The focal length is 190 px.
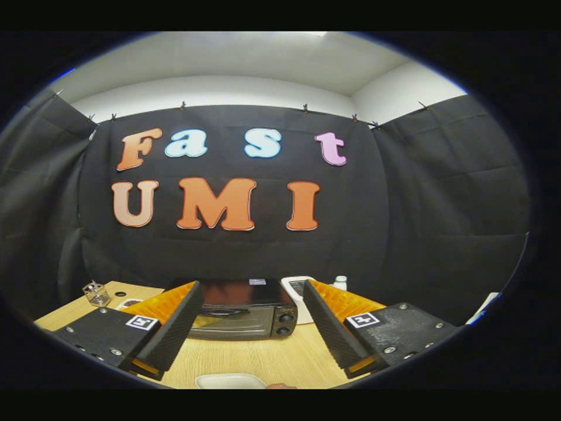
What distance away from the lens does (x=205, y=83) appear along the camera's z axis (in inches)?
55.43

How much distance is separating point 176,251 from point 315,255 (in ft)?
2.38

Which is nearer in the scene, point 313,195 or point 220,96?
point 313,195

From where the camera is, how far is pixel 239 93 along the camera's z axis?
1.50m

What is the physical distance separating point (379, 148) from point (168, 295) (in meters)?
1.44

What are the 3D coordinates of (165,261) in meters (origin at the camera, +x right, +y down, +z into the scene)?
(-0.582, 0.301, 0.820)

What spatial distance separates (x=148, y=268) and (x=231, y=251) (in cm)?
47.8

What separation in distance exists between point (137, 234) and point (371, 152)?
153.0 centimetres

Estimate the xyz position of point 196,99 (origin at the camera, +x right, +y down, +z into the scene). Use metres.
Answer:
(-0.722, -1.200, 1.363)

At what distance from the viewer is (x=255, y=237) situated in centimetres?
92.7

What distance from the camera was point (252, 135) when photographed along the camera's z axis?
97.4 centimetres

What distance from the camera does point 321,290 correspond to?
5.07 inches

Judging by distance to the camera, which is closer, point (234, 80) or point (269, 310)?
point (269, 310)

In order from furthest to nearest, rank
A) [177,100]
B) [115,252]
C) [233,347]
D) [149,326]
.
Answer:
[177,100] > [115,252] > [233,347] > [149,326]

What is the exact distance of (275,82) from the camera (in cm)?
164.9

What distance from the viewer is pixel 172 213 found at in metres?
0.85

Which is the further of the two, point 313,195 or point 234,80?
point 234,80

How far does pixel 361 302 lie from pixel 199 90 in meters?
2.06

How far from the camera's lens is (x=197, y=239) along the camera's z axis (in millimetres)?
868

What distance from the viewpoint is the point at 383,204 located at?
43.49 inches

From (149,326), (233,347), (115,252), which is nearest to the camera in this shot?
(149,326)

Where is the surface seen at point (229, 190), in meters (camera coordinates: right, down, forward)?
(-0.248, -0.116, 0.918)

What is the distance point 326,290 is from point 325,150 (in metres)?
1.08
